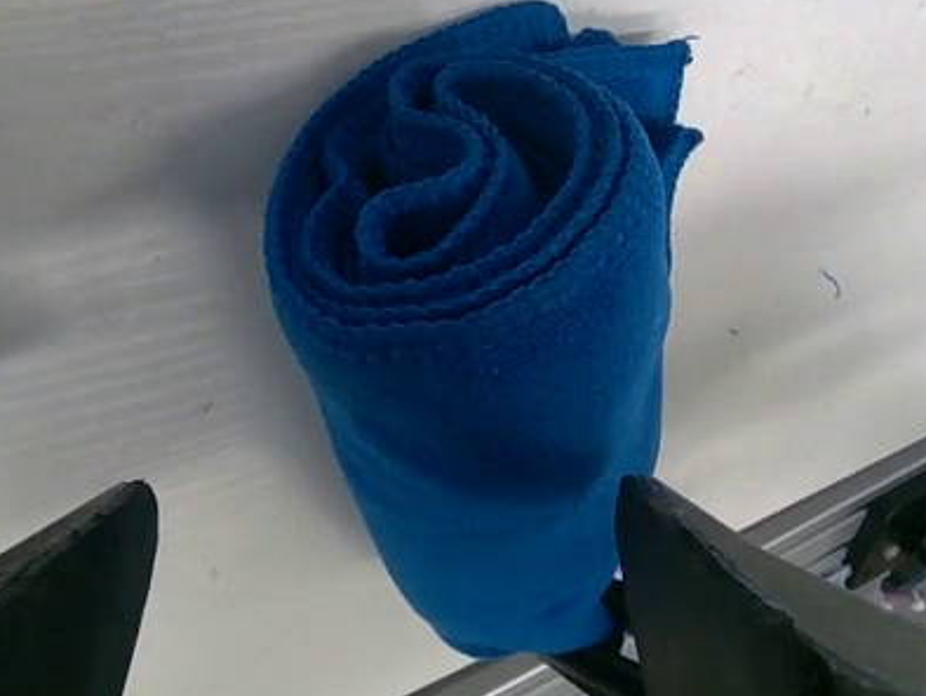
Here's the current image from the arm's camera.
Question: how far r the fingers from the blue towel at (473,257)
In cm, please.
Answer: Around 3.9 cm.

